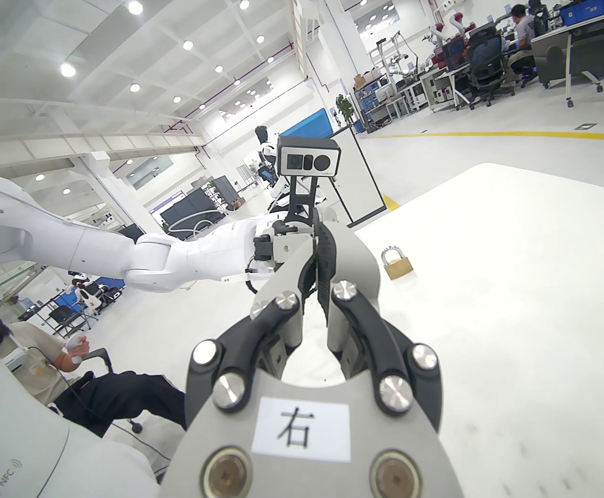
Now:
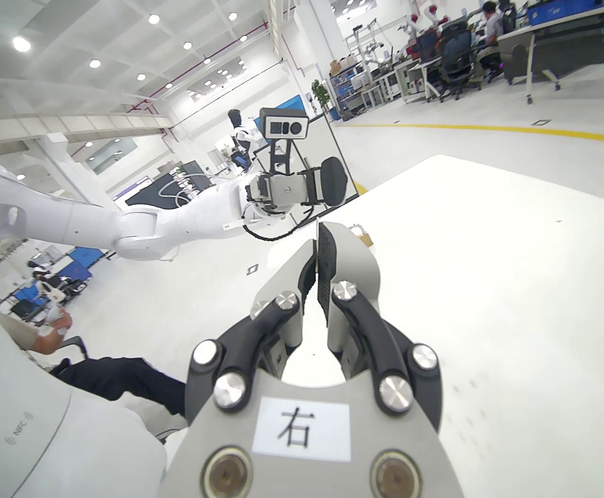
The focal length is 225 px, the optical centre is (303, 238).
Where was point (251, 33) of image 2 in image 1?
[277, 54]
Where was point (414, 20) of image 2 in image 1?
[439, 29]
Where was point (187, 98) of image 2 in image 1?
[219, 117]
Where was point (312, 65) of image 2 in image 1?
[336, 80]
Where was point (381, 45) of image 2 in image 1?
[405, 56]
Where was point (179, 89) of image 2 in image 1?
[211, 109]
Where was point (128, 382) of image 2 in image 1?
[146, 401]
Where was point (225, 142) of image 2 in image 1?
[253, 157]
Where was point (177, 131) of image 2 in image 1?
[209, 149]
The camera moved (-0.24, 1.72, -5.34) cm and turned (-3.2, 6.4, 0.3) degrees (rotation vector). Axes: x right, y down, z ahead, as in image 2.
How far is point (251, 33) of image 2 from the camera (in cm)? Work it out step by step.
Match in image 1: (277, 54)
Lens distortion: too large to triangulate
Depth by eye: about 563.7 cm
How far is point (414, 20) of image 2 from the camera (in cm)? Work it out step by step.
Match in image 1: (439, 29)
Lens distortion: too large to triangulate
Depth by eye: about 459.0 cm
